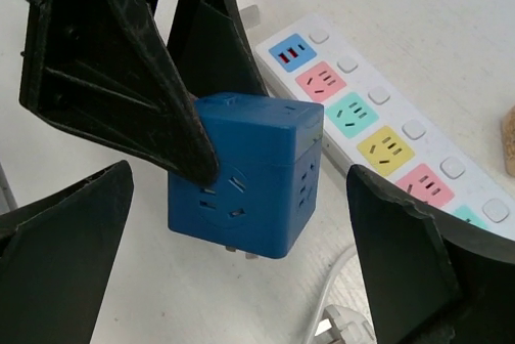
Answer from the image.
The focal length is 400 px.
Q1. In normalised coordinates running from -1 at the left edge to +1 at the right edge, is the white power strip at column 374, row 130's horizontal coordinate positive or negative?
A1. positive

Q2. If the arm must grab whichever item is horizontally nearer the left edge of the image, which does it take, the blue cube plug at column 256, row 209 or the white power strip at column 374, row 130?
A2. the blue cube plug

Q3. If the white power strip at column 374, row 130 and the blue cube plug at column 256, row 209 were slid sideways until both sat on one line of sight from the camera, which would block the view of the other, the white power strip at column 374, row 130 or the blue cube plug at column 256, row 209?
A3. the blue cube plug

